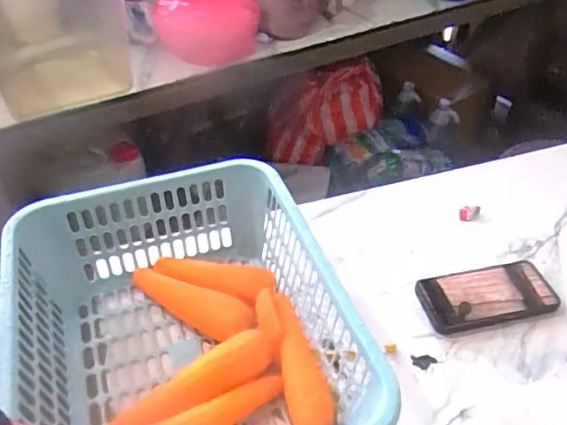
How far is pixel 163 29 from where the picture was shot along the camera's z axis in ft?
4.32

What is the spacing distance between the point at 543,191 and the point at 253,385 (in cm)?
51.2

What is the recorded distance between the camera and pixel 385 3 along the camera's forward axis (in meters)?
1.53

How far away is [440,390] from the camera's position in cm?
58.9

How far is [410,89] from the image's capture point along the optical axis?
6.243 ft

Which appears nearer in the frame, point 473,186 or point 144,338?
point 144,338

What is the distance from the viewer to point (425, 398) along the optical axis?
58.2 cm

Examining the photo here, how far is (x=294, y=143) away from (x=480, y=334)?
3.809 ft

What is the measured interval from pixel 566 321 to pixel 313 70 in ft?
2.94

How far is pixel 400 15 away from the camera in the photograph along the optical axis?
1.48 metres

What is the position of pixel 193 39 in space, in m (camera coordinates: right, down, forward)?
(-0.213, -0.413, 1.294)

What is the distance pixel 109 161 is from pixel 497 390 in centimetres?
108.3

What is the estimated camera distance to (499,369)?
0.60 m

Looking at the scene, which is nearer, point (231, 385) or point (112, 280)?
point (231, 385)

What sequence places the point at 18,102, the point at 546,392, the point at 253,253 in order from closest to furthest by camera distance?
the point at 546,392 < the point at 253,253 < the point at 18,102

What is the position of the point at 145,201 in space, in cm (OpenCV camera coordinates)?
(-16.6, -1.4, 66.6)

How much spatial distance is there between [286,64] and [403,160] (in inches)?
26.20

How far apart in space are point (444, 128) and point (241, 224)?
1.56 meters

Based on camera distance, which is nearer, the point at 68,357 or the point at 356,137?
the point at 68,357

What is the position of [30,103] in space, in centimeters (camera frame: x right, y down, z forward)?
(-49.3, -21.4, 107.9)

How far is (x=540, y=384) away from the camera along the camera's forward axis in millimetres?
595

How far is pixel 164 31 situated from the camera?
132.1cm

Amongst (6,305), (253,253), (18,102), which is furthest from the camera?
(18,102)
